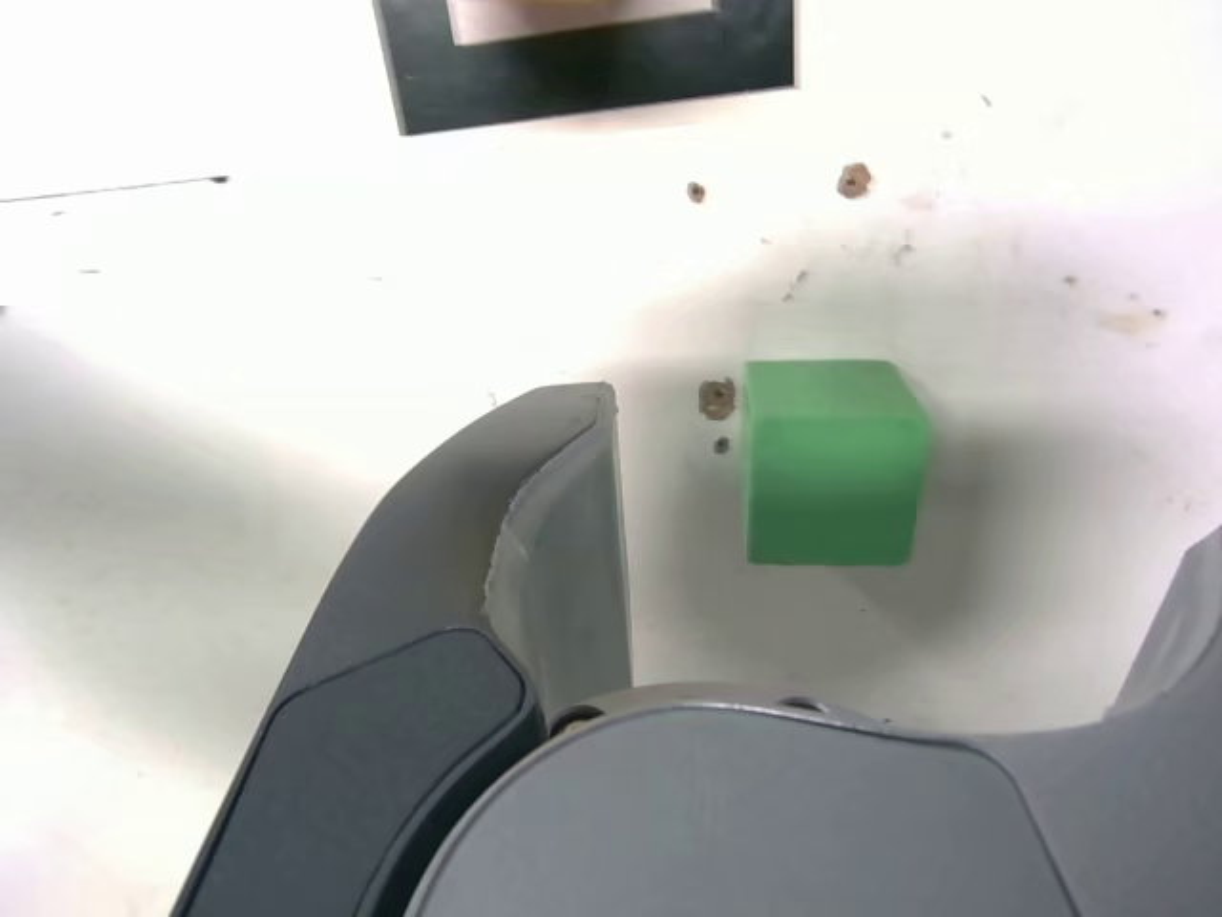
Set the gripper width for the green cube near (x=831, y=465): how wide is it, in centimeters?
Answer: 4 centimeters
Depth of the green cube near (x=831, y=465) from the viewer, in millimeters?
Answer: 169 millimeters
